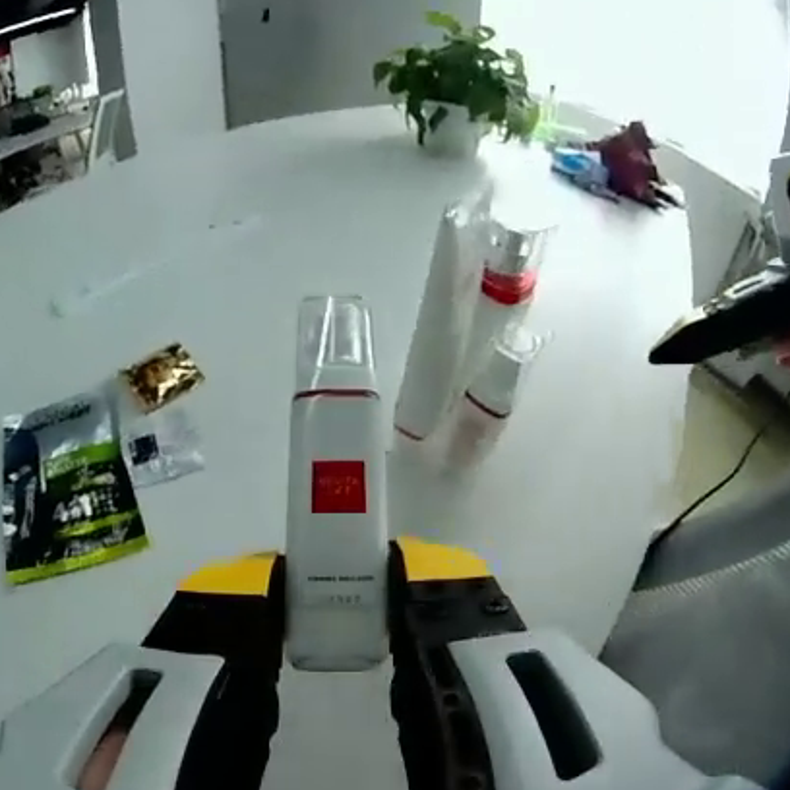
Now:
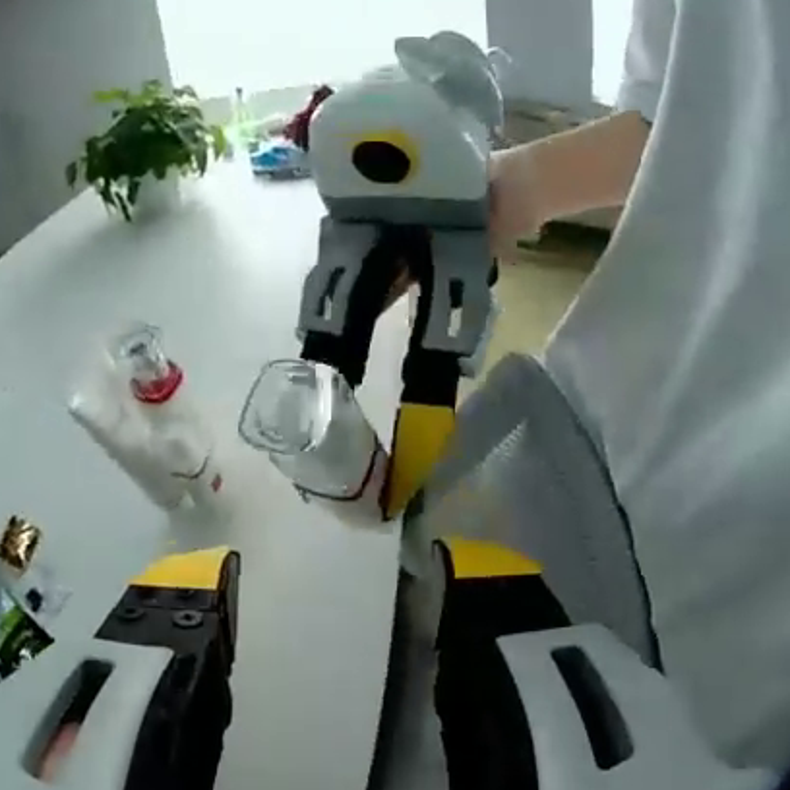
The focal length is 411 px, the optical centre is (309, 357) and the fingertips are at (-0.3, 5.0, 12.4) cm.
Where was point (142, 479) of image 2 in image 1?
[416, 377]
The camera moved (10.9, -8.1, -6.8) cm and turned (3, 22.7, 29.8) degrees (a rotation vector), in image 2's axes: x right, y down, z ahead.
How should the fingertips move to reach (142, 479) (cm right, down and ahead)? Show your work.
Match in image 1: (416, 377)
Lens distortion: too large to triangulate
Depth by eye: about 29.4 cm
Right of the camera: about -13.1 cm
Down from the camera: about 9.6 cm
Offset = (right, down, depth) - fingertips = (-13.1, 9.6, 29.4) - (-0.3, 5.0, 12.4) = (-12.8, 4.6, 17.0) cm
Between the fingers? no
